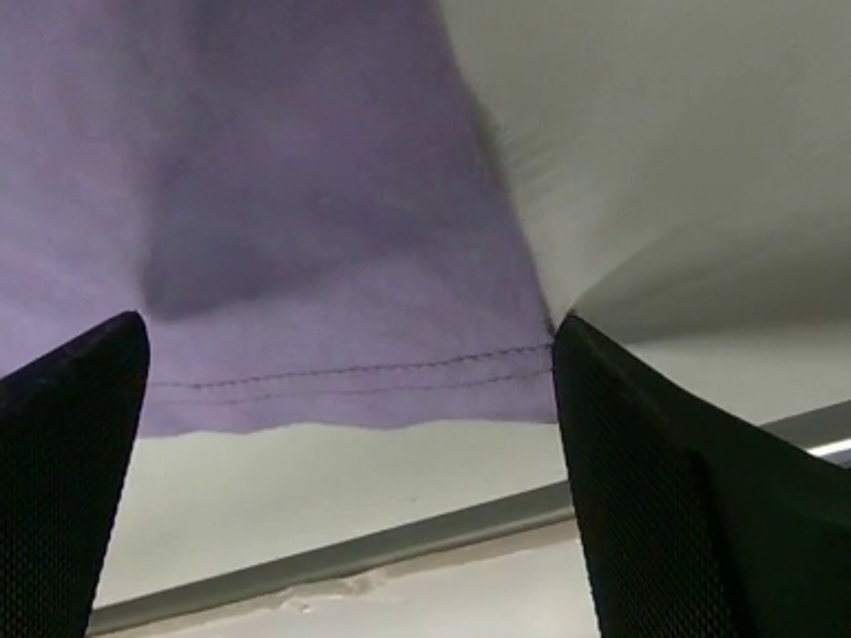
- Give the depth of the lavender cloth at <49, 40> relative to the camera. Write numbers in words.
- Eleven centimetres.
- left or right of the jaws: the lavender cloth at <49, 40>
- Left.
